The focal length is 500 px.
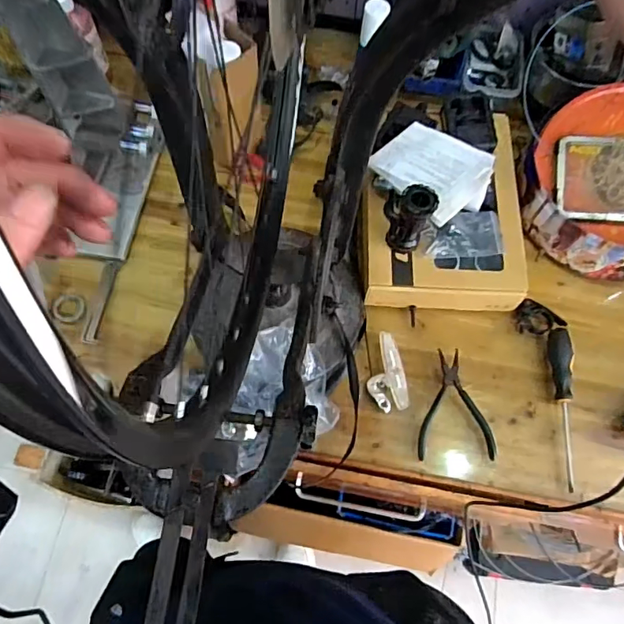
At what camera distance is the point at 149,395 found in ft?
1.07

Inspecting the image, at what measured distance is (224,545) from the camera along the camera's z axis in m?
1.20

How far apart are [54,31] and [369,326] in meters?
0.53

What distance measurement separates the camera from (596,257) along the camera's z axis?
29.00 inches

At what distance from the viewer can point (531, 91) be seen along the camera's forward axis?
91.1 centimetres

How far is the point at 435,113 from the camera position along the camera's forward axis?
0.81 meters

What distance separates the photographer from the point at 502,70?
930 mm

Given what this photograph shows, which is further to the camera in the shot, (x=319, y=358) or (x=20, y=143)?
(x=319, y=358)

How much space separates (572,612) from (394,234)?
1244 millimetres

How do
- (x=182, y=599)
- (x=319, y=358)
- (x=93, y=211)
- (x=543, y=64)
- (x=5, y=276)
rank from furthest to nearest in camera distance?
(x=543, y=64) > (x=319, y=358) > (x=182, y=599) > (x=93, y=211) > (x=5, y=276)

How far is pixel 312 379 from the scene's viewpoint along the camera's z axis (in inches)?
25.79

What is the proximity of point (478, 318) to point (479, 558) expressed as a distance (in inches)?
23.19

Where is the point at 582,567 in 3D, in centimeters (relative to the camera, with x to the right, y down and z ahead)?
(55.3, 52.5, 97.4)

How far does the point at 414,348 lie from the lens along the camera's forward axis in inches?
28.43

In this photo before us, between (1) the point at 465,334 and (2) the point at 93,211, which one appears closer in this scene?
(2) the point at 93,211

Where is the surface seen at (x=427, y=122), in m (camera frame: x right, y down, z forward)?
(0.177, -0.283, 0.815)

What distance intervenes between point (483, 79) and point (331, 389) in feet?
2.09

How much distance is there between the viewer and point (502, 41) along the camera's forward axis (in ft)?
2.99

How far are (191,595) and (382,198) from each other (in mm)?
618

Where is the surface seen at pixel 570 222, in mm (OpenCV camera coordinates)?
(362, -118, 731)

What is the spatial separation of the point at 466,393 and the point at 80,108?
2.122ft

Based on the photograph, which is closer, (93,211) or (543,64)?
(93,211)

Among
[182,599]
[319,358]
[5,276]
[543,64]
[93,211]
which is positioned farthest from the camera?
[543,64]
